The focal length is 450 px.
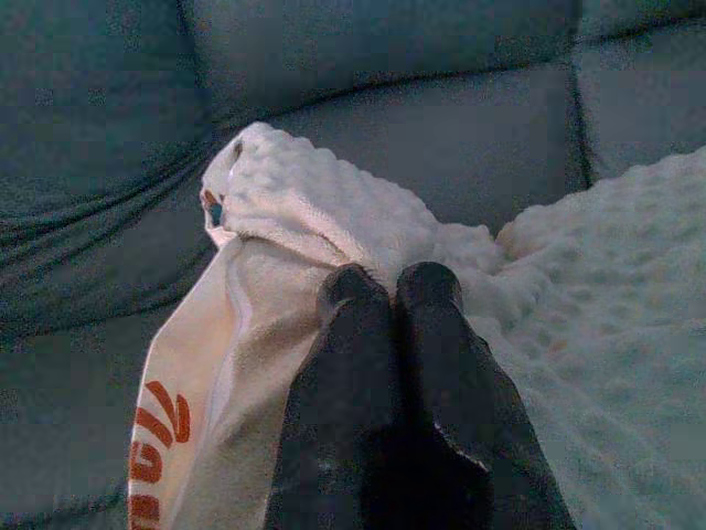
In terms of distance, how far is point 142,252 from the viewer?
2.120 feet

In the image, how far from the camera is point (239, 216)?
0.143 meters

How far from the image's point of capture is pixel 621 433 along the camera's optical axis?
0.088 m

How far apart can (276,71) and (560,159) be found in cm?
41.8

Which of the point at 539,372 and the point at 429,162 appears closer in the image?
the point at 539,372

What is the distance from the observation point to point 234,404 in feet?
0.314

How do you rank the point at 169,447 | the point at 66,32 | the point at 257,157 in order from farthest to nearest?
the point at 66,32
the point at 257,157
the point at 169,447

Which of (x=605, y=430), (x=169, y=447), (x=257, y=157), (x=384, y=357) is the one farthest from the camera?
(x=257, y=157)

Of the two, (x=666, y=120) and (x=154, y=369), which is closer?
(x=154, y=369)

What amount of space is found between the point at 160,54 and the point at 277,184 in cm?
55.0

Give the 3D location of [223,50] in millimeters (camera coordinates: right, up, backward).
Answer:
(-178, 283, -582)

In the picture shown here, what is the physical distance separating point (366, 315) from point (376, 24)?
57.6 cm

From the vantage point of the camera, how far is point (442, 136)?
2.036 feet

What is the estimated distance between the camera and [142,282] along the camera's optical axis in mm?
653

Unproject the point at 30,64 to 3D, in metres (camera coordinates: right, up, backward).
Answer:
(-0.388, 0.238, -0.522)

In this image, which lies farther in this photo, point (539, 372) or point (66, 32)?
point (66, 32)

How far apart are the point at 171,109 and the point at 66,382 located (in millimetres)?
383

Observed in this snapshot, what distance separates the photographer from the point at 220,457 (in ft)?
0.291

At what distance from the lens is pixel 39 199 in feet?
1.942

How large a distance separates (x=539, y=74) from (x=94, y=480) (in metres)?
0.737

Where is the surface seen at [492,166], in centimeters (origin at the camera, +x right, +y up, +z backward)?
(18.9, 14.0, -62.8)

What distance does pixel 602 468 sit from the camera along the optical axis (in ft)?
0.268

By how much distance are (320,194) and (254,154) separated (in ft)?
0.171
